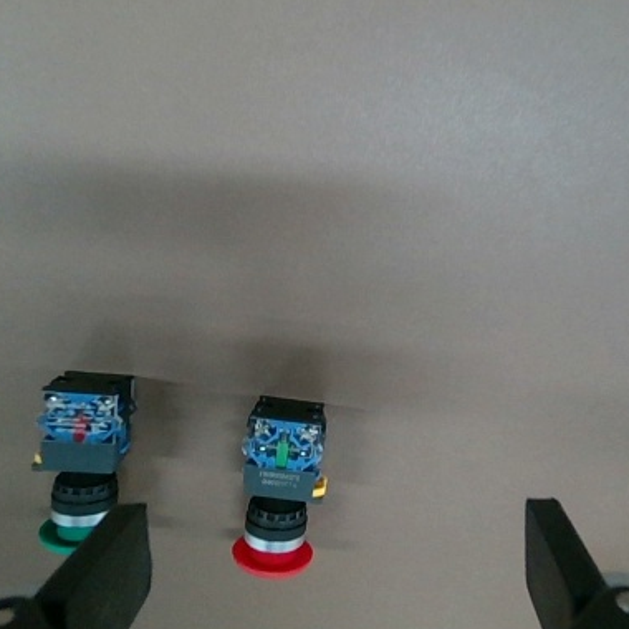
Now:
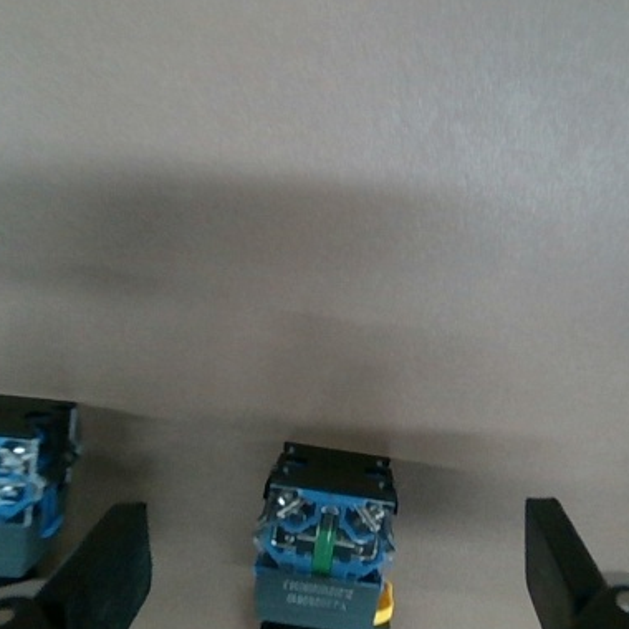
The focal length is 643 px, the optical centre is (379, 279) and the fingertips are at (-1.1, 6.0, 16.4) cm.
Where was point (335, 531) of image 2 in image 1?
[288, 443]
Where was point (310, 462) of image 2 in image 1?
[273, 406]
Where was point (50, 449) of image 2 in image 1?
[123, 401]
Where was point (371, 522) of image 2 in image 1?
[309, 437]
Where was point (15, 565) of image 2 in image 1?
[108, 467]
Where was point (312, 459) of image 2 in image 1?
[274, 404]
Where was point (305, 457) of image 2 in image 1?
[271, 403]
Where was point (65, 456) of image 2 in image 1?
[130, 406]
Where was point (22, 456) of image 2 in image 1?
[109, 405]
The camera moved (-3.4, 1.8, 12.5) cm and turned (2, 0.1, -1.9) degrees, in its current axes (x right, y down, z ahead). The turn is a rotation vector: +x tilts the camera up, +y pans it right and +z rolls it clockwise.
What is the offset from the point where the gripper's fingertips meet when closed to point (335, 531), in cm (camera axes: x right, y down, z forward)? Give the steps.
Match in image 1: (288, 443)
Lens distortion: small
Corrected for the turn = (288, 443) rotated by (-2, -0.1, 1.9) degrees = (280, 464)
Parallax in y = 464 - 531 = -67 px
Pixels from centre = 464 - 279 = 185 px
Depth = (focal length * move down - pixels from centre * move ahead) / parallax = (643 * 1.8 - 185 * 12.5) / (-67) = (1157.4 - 2312.5) / (-67) = -1155.1 / (-67) = 17.2 cm
Right of the camera = (x - centre x) * depth / focal length = (335 - 379) * 17.2 / 643 = -1.2 cm
Down from the camera = (y - centre y) * depth / focal length = (531 - 279) * 17.2 / 643 = 6.7 cm
Offset = (right, down, depth) - fingertips = (-1.2, 6.7, 17.2) - (-1.1, 6.0, 16.4) = (-0.1, 0.7, 0.8) cm
Between the fingers? maybe
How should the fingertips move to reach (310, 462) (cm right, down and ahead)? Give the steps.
Match in image 1: (273, 406)
Lens distortion: small
Corrected for the turn = (273, 406) rotated by (-2, -0.1, 1.9) degrees = (266, 426)
Parallax in x = 266 - 310 = -44 px
Pixels from centre = 266 - 379 = -113 px
Depth = (focal length * move right - pixels from centre * move ahead) / parallax = (643 * (-3.4) - (-113) * 12.5) / (-44) = (-2186.2 - (-1412.5)) / (-44) = -773.7 / (-44) = 17.6 cm
Right of the camera = (x - centre x) * depth / focal length = (310 - 379) * 17.6 / 643 = -1.9 cm
Down from the camera = (y - centre y) * depth / focal length = (462 - 279) * 17.6 / 643 = 5.0 cm
Offset = (right, down, depth) - fingertips = (-1.9, 5.0, 17.6) - (-1.1, 6.0, 16.4) = (-0.8, -1.0, 1.2) cm
Between the fingers? maybe
